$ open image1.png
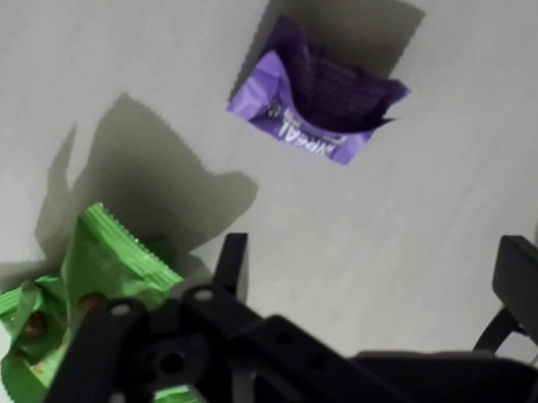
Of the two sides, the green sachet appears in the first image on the left.
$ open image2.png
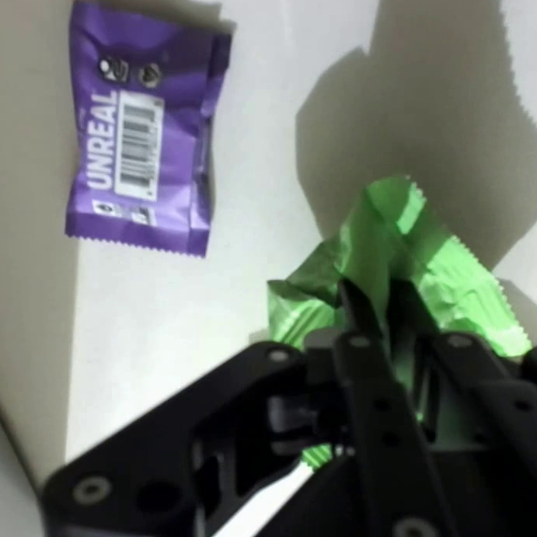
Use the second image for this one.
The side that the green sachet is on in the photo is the right.
